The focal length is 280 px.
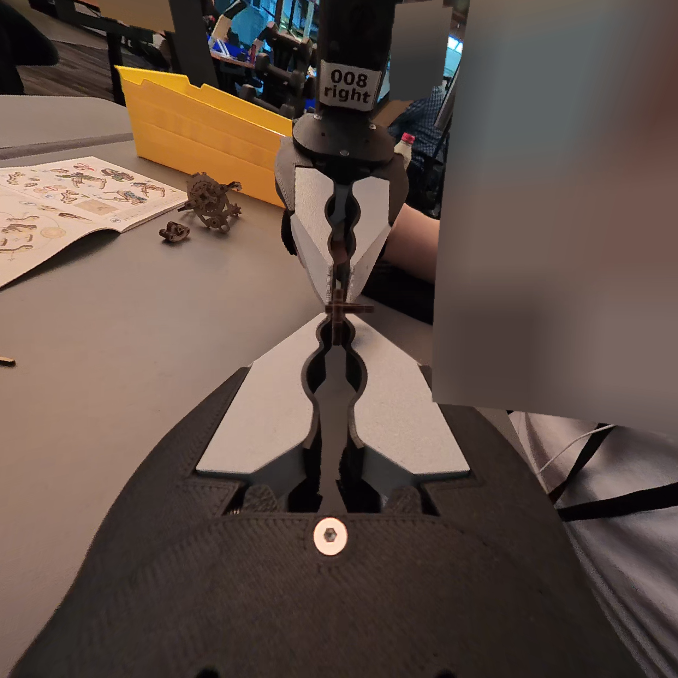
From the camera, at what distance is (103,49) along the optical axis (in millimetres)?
4723

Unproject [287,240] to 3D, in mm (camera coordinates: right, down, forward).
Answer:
(-36, -70, 201)

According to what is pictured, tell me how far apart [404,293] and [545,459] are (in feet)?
0.73

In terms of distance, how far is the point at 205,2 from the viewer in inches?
122.30

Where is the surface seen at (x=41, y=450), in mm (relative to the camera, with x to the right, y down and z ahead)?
(-145, 54, 139)

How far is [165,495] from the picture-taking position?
0.06 metres

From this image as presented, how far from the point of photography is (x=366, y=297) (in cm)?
35.7

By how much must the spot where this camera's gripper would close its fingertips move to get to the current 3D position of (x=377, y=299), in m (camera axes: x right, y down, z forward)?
(0.049, -0.034, 0.203)

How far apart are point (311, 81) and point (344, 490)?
1291mm

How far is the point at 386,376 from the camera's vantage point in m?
0.09

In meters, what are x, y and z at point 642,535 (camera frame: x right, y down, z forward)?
(0.199, 0.129, 0.186)

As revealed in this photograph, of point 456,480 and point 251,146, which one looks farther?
point 251,146

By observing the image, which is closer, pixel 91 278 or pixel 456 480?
pixel 456 480

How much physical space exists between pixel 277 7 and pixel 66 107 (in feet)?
21.77

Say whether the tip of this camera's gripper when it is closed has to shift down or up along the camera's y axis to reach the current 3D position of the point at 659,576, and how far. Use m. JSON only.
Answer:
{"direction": "down", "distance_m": 0.160}

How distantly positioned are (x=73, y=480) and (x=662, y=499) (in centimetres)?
33.1

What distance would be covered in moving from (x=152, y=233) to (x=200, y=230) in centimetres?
5.3

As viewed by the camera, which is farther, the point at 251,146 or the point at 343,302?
the point at 251,146

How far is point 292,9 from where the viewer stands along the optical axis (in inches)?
186.80

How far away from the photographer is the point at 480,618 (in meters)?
0.04

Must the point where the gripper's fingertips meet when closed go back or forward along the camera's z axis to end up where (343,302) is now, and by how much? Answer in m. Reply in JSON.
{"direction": "back", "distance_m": 0.033}

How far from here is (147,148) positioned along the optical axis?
43.3 centimetres

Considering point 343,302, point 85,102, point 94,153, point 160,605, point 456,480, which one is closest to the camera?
point 160,605

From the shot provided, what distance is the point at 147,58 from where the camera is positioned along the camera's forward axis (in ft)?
10.15

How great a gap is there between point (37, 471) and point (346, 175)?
24.1 centimetres

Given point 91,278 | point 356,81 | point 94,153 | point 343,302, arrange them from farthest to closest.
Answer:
point 94,153
point 91,278
point 356,81
point 343,302

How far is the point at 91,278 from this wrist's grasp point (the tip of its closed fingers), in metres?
0.22
